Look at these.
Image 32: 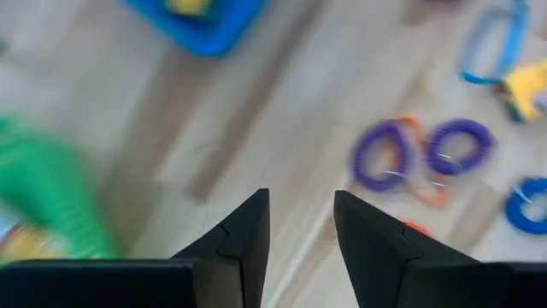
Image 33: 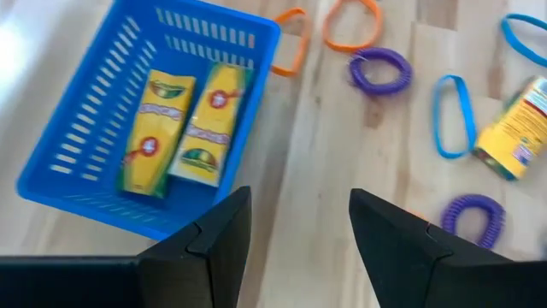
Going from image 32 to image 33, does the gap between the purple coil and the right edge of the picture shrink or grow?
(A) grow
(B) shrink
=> (A)
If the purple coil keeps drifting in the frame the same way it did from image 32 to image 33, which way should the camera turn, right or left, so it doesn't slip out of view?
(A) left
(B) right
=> (A)
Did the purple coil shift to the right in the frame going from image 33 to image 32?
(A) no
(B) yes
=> (B)
